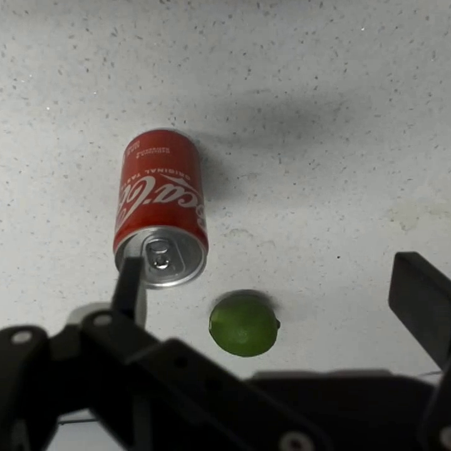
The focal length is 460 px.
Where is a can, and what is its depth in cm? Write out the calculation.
Pixel: (160, 182)
Edge pixels: (118, 208), (204, 208)
Size in pixels = 204 - 118 = 86 px
Actual size ~ 5.3 cm
Depth = focal length * actual size / size in pixels = 460 * 5.3 / 86 = 28.3 cm
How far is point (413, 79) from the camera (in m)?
0.300
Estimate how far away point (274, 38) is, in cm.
28.0
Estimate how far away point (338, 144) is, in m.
0.333
